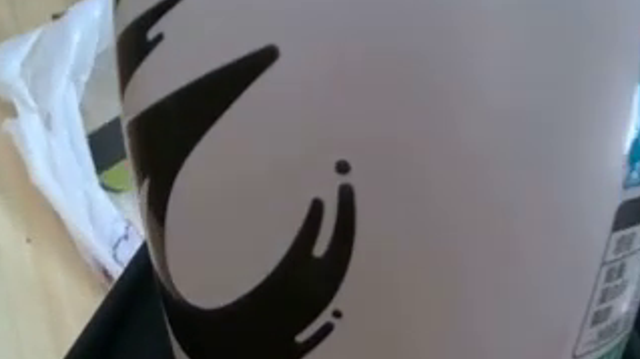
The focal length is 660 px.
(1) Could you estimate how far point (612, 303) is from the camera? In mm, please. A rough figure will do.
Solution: 67 mm
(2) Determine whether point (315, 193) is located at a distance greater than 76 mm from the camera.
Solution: no
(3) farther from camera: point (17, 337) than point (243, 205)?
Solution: yes
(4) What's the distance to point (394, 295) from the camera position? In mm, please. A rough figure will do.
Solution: 62 mm
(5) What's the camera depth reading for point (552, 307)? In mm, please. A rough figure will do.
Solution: 63 mm
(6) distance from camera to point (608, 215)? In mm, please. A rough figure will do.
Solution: 61 mm
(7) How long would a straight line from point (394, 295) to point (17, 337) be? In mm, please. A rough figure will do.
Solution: 344 mm
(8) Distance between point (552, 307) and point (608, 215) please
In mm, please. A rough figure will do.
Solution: 10 mm
